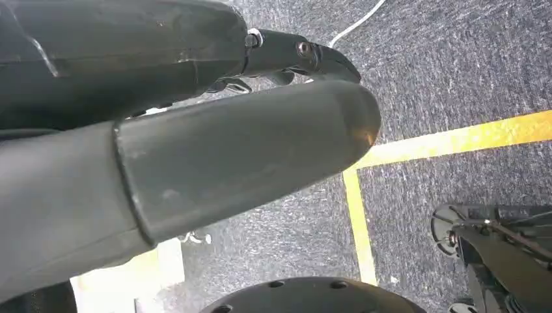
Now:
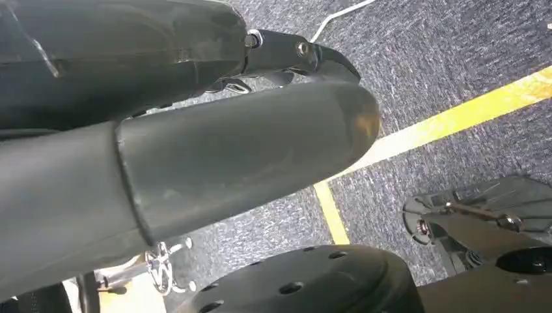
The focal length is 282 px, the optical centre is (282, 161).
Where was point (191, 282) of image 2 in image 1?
[207, 235]
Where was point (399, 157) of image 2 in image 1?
[441, 159]
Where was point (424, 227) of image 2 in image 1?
[453, 240]
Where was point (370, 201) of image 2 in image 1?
[399, 197]
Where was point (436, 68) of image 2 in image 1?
[510, 67]
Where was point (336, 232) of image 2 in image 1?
[356, 222]
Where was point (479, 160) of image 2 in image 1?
[536, 180]
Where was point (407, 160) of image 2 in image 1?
[450, 163]
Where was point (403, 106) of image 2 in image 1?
[459, 105]
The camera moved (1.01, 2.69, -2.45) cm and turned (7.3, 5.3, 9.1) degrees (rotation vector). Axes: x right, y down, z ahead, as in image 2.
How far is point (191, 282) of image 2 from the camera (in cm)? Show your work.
Match in image 1: (207, 235)
Lens distortion: small
Without the rotation = (207, 235) rotated by (-7.3, -5.3, -9.1) degrees = (191, 292)
Shift in y = 292 - 282 = 10 px
Pixels from centre = 292 - 161 = 131 px
Depth = (focal length * move down - pixels from centre * move ahead) / shift = (282 * 2.69 - 131 * (-2.45)) / 10 = (758.58 - (-320.95)) / 10 = 1079.53 / 10 = 108.0 cm
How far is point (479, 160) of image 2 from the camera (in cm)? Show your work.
Match in image 1: (536, 180)
Lens distortion: small
Without the rotation = (536, 180) rotated by (-7.3, -5.3, -9.1) degrees = (497, 178)
Shift in x = 497 - 479 = 18 px
Pixels from centre = 497 - 282 = 215 px
Depth = (focal length * move right - pixels from centre * move ahead) / shift = (282 * 1.01 - 215 * (-2.45)) / 18 = (284.82 - (-526.75)) / 18 = 811.57 / 18 = 45.1 cm
